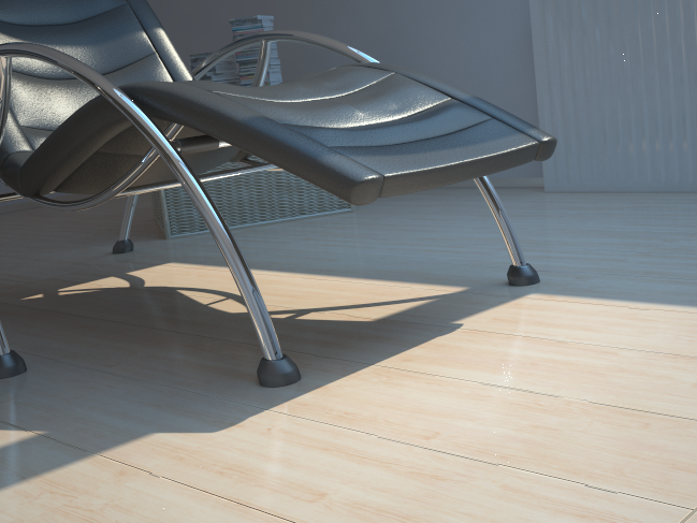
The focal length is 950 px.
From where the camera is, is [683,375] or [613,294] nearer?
[683,375]

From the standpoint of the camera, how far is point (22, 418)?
1.68 meters

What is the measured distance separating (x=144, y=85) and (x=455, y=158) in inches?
24.6

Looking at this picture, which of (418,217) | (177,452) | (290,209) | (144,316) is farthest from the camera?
(290,209)

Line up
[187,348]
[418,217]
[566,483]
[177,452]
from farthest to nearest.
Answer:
[418,217] → [187,348] → [177,452] → [566,483]

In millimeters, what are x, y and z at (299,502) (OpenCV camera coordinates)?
(-61, 299, 1197)

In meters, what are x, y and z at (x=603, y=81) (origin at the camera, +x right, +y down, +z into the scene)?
(0.93, -0.66, 3.41)

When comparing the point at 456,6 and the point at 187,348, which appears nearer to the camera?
the point at 187,348

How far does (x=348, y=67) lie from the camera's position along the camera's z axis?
2252 mm

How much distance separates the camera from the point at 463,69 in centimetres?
400

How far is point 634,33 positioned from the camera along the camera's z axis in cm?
329

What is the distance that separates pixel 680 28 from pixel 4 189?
3.74 meters

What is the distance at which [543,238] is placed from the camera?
2.73 meters

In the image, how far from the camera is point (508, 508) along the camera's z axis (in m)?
1.10

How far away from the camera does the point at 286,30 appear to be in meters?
2.60

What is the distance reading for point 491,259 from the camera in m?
2.53

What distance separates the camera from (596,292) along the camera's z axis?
6.71 feet

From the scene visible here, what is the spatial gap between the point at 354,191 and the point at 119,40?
1.51 m

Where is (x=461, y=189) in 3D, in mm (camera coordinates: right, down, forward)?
(488, -311, 4088)

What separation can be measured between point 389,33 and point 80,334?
246 cm

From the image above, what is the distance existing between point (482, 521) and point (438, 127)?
103cm

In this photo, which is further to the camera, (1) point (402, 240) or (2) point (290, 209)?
(2) point (290, 209)

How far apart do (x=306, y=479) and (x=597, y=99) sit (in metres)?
2.55
